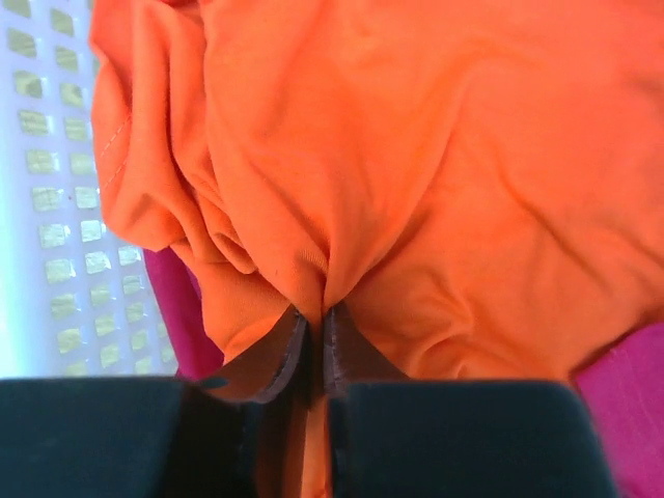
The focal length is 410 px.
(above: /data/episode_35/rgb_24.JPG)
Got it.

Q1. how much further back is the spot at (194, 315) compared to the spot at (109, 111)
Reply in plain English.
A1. About 24 mm.

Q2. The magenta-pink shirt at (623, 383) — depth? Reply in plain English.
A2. Approximately 155 mm.

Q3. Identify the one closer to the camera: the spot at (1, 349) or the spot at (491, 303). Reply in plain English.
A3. Going with the spot at (491, 303).

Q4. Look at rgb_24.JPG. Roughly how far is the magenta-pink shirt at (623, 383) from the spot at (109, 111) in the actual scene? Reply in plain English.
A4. The distance is about 212 mm.

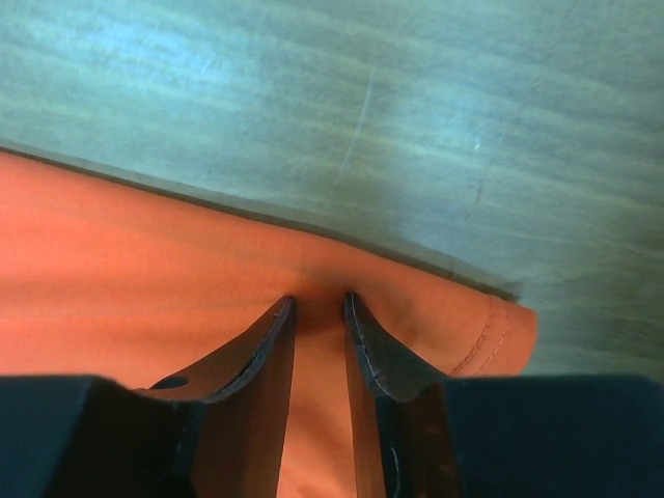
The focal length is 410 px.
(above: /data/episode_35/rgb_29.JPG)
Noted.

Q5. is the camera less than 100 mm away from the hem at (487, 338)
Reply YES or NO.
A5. NO

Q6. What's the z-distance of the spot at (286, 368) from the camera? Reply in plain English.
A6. The camera is 126 mm from the spot at (286, 368).

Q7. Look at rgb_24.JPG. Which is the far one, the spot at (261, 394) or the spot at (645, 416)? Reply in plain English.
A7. The spot at (645, 416) lies farther out.

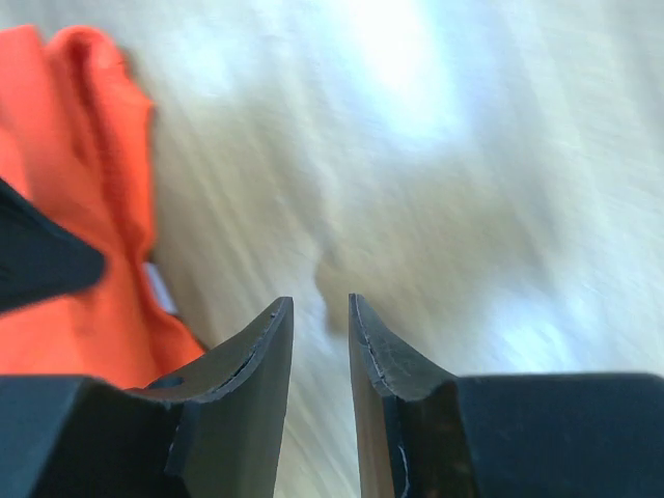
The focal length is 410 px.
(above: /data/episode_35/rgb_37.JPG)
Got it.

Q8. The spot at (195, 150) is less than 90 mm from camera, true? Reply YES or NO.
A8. NO

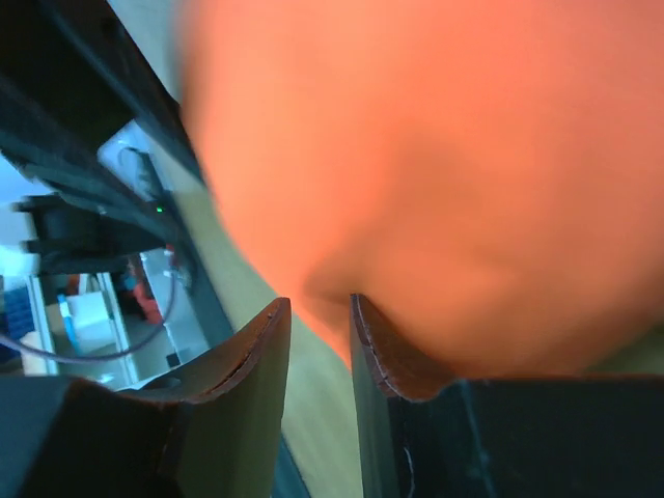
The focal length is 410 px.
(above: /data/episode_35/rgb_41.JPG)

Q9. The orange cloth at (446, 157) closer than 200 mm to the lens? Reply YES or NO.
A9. YES

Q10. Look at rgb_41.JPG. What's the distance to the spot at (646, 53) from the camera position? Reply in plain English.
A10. It's 68 mm away.

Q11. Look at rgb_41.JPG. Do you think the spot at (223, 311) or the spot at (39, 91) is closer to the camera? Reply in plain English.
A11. I'd say the spot at (39, 91).

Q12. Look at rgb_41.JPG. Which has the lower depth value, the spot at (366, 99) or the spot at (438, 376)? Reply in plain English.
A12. the spot at (438, 376)

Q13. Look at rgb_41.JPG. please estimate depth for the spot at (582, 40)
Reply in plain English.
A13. Close to 76 mm.

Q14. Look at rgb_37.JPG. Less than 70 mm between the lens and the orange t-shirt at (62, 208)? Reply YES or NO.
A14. NO

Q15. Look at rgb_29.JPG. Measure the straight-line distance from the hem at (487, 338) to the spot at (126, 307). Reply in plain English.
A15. Looks like 132 mm.

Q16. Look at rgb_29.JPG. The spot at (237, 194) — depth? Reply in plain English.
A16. The depth is 136 mm.

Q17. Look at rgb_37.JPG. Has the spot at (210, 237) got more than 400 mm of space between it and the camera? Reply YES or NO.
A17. NO

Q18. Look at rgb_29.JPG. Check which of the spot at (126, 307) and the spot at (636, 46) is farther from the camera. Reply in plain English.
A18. Farther: the spot at (126, 307)

